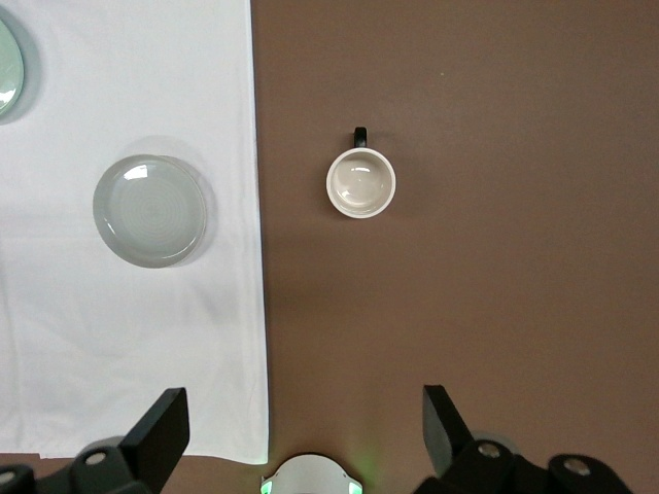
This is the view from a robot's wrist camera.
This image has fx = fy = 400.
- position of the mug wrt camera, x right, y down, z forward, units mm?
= (44, -101, 628)
